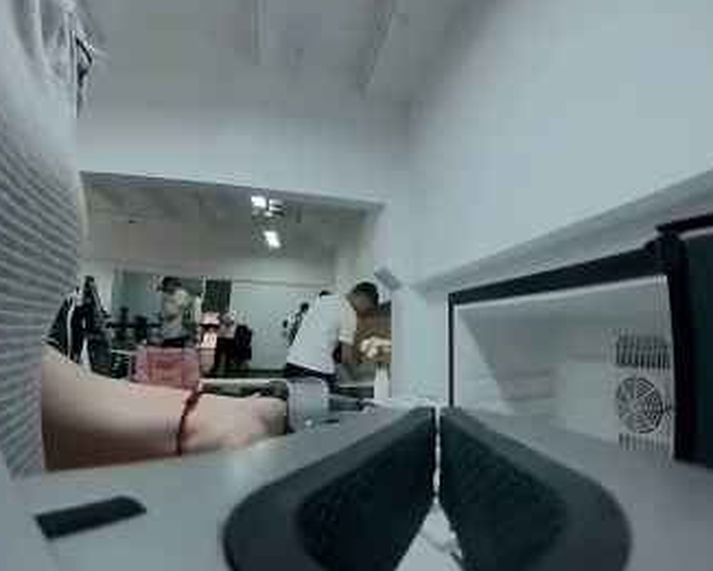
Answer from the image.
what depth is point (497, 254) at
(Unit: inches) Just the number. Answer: 50.7
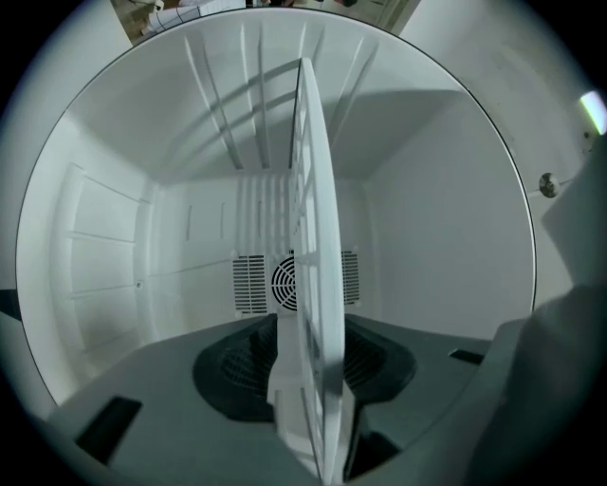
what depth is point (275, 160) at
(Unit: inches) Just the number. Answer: 7.1
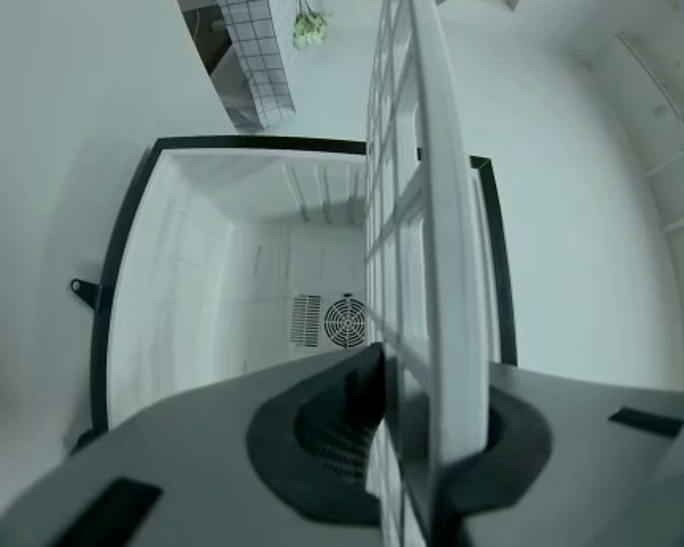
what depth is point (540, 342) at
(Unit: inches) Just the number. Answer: 27.0
